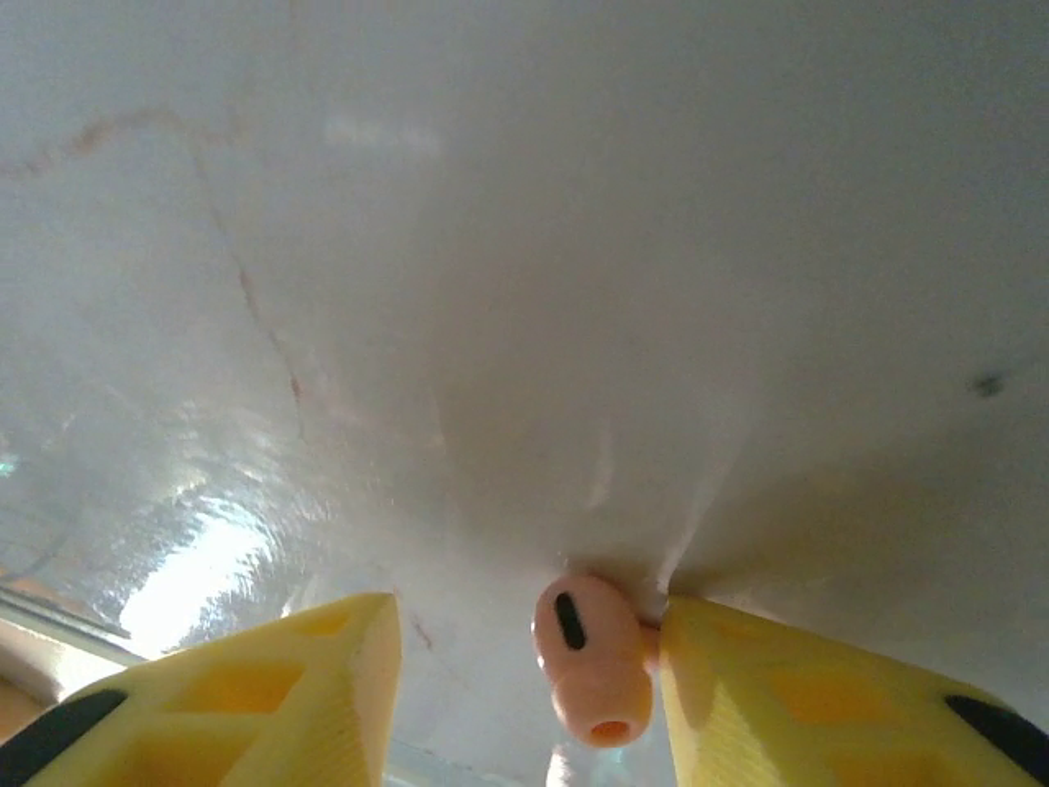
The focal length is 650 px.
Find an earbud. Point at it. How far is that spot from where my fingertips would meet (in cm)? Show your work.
Where the fingertips would meet: pixel (530, 623), depth ≈ 9.4 cm
Earbud: pixel (589, 656), depth ≈ 8.2 cm
Ahead = object depth − fingertip depth = 8.2 − 9.4 = -1.2 cm
Right of the fingertips ≈ 0.7 cm
Down from the fingertips ≈ 0.0 cm
Distance = √(ahead² + right² + down²) = √((-1.2)² + 0.7² + 0.0²) = 1.4 cm
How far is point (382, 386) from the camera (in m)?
0.077
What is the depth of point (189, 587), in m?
0.175
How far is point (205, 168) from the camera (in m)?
0.061
